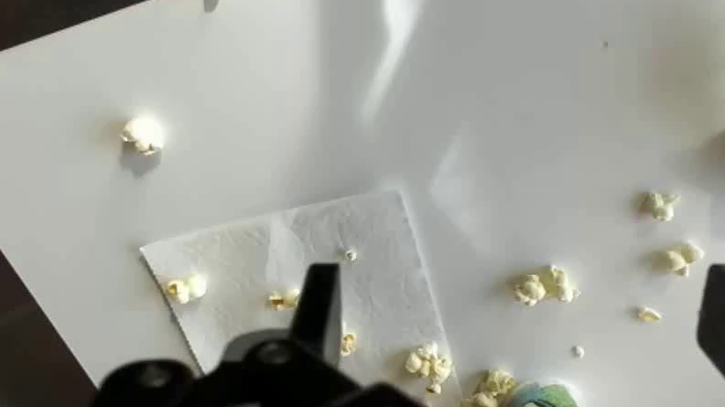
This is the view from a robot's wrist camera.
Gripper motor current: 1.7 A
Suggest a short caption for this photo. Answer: Popcorn scattered on a white table
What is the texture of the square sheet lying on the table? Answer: Slightly crinkled or embossed
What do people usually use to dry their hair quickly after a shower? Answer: A hair dryer
Guess how far the point seen at <388, 281> is from the lens. (Unit: inches) Answer in a sentence. Answer: In this image, the depth of the point seen at <388, 281> is roughly 18.2 inches.
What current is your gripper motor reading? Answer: 1.7 A
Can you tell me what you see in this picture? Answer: Pieces of popcorn are scattered over a white tabletop and a white paper napkin, with dark gripper parts at the bottom and right edges.
